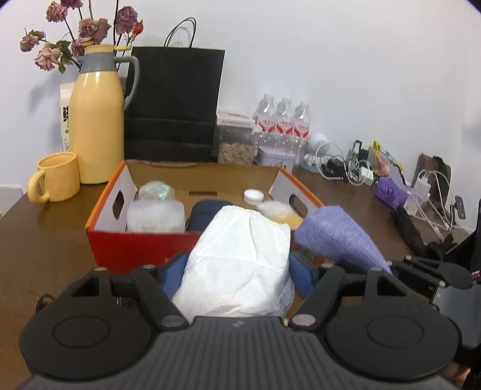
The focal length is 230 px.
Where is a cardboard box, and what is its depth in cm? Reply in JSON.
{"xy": [121, 251], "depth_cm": 22.1}
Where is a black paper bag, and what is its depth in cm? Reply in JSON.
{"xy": [171, 112], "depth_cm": 53.7}
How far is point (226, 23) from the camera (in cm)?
52.2
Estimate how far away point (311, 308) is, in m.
0.066
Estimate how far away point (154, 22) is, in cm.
47.6
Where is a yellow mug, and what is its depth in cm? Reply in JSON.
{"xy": [57, 176], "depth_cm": 32.6}
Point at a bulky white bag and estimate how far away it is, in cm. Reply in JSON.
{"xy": [236, 272], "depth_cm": 11.9}
